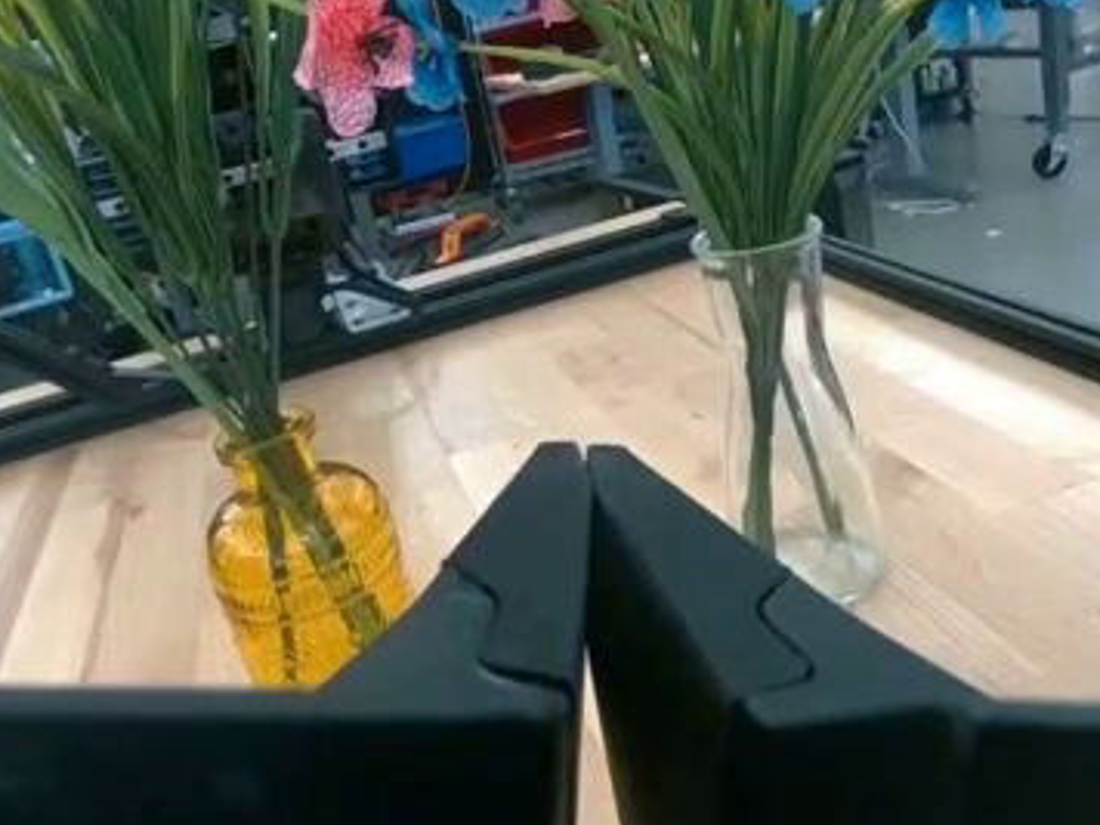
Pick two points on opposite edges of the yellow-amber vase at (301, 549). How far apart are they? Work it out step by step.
True span ≈ 5.9 cm
Opposite edges: (215, 581), (389, 518)
Span in pixels = √((389 - 215)² + (581 - 518)²) = 185 px
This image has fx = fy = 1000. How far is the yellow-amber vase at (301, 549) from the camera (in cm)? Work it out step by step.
Depth = focal length · true span / span in pixels = 1000 · 5.9 / 185 = 31.9 cm
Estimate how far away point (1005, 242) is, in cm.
308.8
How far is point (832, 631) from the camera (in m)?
0.065
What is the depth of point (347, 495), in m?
0.332
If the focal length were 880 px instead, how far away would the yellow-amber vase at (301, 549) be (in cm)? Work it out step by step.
Depth = focal length · true span / span in pixels = 880 · 5.9 / 185 = 28.1 cm
